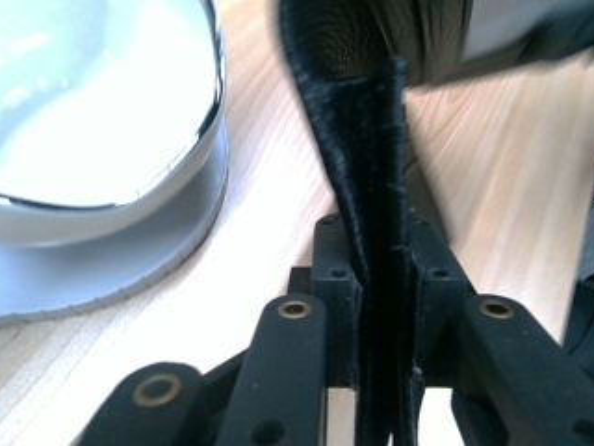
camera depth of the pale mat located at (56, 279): 7.1 in
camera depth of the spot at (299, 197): 9.3 in
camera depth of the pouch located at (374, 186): 3.4 in
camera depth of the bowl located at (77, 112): 8.2 in
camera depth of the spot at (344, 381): 3.2 in
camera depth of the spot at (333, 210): 9.3 in
